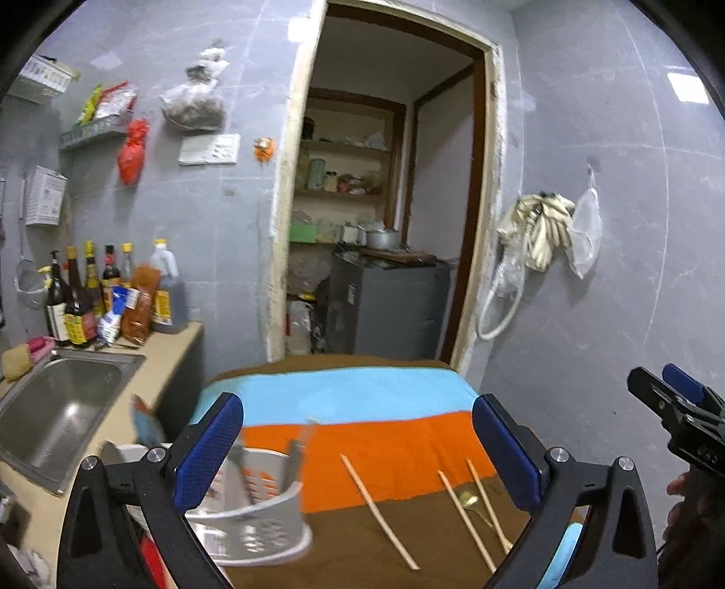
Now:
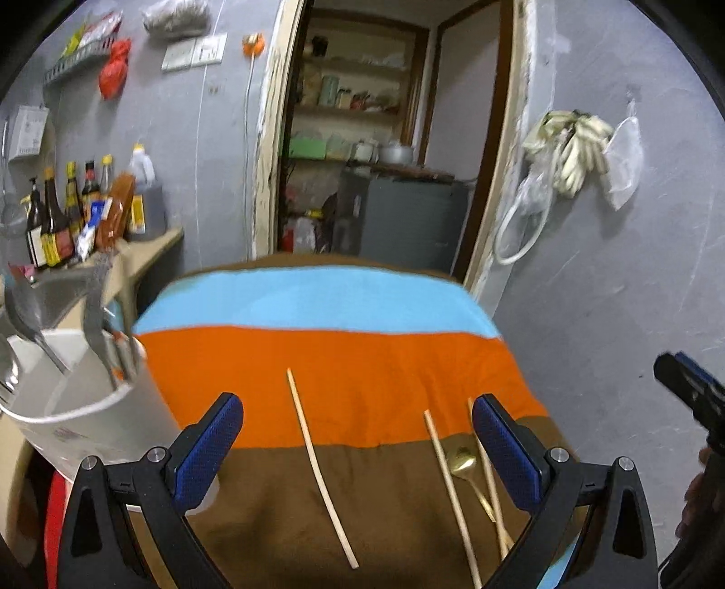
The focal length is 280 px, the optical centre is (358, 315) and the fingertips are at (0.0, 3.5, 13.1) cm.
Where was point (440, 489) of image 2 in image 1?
[458, 519]
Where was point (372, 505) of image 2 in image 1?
[418, 532]
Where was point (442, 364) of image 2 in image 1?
[447, 437]
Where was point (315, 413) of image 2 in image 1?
[367, 482]
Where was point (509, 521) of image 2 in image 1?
[508, 529]
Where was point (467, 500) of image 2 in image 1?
[477, 522]
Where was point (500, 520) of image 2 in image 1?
[500, 532]
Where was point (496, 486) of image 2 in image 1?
[495, 508]
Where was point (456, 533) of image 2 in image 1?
[474, 543]
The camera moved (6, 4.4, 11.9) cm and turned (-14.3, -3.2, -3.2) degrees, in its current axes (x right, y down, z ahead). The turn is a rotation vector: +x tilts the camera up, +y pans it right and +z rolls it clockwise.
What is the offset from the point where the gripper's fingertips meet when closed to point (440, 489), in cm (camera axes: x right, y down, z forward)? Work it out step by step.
Same point in image 1: (458, 519)
Lens distortion: too large to triangulate
Estimated depth ≈ 18.8 cm
Right of the camera ≈ 6.7 cm
Down from the camera ≈ 14.0 cm
From the fingertips = (right, down, depth) - fingertips = (6.7, 14.0, 18.8) - (0.0, 3.5, 13.1) = (6.7, 10.5, 5.7) cm
Would the fingertips close on that exact spot? no
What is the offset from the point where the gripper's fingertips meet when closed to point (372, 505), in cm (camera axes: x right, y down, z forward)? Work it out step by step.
Same point in image 1: (418, 532)
Lens distortion: too large to triangulate
Estimated depth ≈ 17.4 cm
Right of the camera ≈ 1.1 cm
Down from the camera ≈ 14.2 cm
From the fingertips = (right, down, depth) - fingertips = (1.1, 14.2, 17.4) - (0.0, 3.5, 13.1) = (1.1, 10.7, 4.3) cm
Would the fingertips close on that exact spot? no
